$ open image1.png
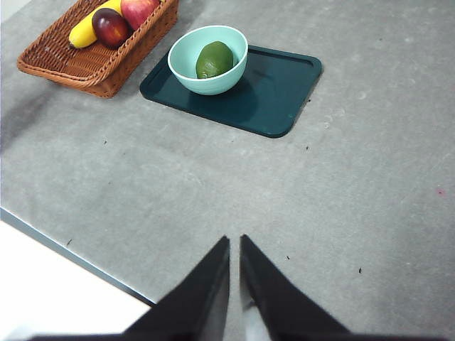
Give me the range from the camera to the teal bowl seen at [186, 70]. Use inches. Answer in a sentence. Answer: From the viewpoint of this photo, the teal bowl seen at [186, 70] is 19.2in away.
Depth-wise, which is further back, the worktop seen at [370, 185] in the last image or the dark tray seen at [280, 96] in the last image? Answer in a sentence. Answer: As for the worktop seen at [370, 185] in the last image and the dark tray seen at [280, 96] in the last image, the farther away is the dark tray.
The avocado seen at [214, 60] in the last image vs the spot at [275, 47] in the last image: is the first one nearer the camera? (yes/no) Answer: yes
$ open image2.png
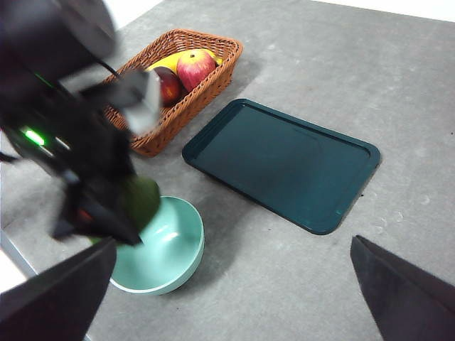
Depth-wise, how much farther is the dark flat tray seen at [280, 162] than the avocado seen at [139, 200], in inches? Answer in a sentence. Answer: The depth of the dark flat tray seen at [280, 162] minus the depth of the avocado seen at [139, 200] comes out to 6.5in.
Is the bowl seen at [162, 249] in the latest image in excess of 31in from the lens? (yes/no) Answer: no
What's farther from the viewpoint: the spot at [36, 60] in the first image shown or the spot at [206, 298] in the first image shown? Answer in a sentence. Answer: Between the spot at [206, 298] in the first image shown and the spot at [36, 60] in the first image shown, the one that lies farther from the camera is the spot at [36, 60] in the first image shown.
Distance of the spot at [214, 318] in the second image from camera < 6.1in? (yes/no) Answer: no
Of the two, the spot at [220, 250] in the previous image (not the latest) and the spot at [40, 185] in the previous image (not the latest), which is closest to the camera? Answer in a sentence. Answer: Of the spot at [40, 185] in the previous image (not the latest) and the spot at [220, 250] in the previous image (not the latest), the one nearer the lens is the spot at [220, 250] in the previous image (not the latest).
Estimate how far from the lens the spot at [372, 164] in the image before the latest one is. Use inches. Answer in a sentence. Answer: Seen from the camera, the spot at [372, 164] in the image before the latest one lies at a depth of 15.6in.
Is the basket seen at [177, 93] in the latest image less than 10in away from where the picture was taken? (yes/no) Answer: no
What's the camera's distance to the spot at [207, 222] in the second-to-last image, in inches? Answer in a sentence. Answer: The distance from the camera to the spot at [207, 222] in the second-to-last image comes out to 15.4in.
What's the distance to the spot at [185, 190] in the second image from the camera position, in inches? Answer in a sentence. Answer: The estimated depth of the spot at [185, 190] in the second image from the camera is 18.6in.
